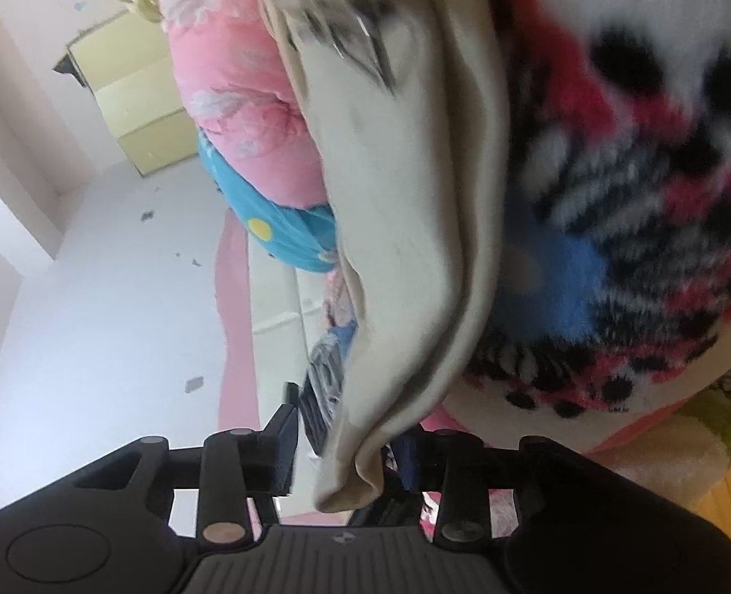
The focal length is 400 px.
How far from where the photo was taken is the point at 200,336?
149.1 cm

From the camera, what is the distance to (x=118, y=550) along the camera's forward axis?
43 millimetres

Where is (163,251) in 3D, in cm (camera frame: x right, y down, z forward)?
(-98.0, -23.0, 182.6)

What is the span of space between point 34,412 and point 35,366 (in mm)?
281

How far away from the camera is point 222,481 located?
6.9cm

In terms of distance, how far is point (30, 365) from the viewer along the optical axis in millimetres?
1603

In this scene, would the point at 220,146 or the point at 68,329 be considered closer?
the point at 220,146

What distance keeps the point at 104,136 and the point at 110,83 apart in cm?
74.0

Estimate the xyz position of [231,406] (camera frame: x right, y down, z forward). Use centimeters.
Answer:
(-43.5, 35.7, 125.6)

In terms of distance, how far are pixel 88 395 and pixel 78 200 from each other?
1729 mm

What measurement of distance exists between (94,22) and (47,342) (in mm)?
1903

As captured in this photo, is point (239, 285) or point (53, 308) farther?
point (53, 308)

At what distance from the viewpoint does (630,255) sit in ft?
0.329

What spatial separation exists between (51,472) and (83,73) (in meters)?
2.062

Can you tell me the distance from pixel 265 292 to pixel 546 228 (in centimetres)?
139.5

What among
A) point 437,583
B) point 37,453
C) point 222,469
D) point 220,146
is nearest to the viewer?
point 437,583

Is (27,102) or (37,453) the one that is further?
(27,102)

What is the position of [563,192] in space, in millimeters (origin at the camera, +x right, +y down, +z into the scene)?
(54, -29, 100)

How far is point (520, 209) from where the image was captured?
4.46 inches

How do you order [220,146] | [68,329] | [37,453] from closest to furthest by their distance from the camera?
[220,146]
[37,453]
[68,329]

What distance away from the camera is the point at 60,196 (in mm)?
2531

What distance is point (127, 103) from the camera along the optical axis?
6.107ft

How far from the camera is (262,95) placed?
0.555m
